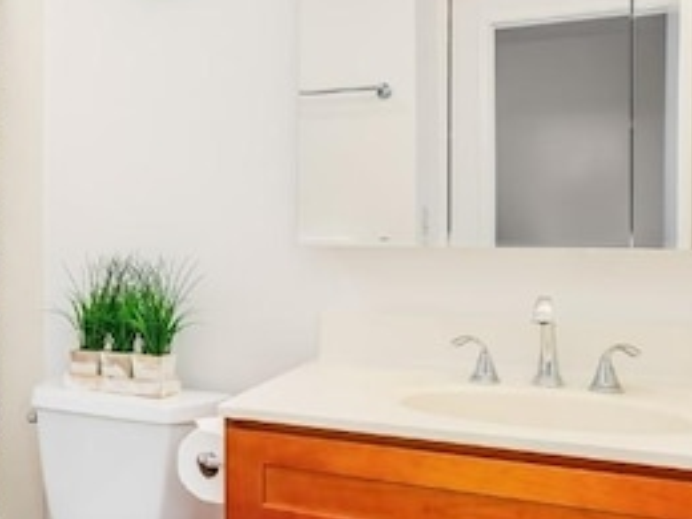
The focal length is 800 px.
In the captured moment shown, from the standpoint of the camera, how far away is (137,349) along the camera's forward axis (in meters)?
1.71

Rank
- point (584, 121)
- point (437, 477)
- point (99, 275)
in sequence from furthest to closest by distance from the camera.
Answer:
1. point (99, 275)
2. point (584, 121)
3. point (437, 477)

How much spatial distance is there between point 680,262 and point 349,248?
2.01 feet

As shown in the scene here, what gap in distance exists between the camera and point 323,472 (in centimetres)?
127

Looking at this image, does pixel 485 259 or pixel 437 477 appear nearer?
pixel 437 477

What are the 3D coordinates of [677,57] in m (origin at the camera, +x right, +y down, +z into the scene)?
(0.57, -0.36, 1.54)

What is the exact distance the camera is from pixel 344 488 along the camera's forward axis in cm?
126

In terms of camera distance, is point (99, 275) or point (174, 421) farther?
point (99, 275)

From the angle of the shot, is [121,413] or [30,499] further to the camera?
[30,499]

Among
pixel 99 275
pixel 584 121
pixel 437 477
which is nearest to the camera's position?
pixel 437 477

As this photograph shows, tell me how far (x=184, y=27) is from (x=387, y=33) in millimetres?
497

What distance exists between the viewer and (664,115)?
155 cm

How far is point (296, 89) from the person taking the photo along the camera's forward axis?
5.75 ft

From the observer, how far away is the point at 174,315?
1804 millimetres

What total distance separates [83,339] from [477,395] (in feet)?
2.83

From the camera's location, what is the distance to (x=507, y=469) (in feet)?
3.91

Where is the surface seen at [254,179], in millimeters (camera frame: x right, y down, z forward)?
(-219, -183, 1807)

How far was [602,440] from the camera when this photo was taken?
3.83 feet

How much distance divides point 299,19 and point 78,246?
0.79m

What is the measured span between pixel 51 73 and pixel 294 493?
1.27 meters

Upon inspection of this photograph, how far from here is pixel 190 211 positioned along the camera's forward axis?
1.86 m

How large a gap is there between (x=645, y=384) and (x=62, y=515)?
1.21 metres

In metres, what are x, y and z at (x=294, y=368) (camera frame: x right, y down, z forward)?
(-0.13, 0.24, 1.78)
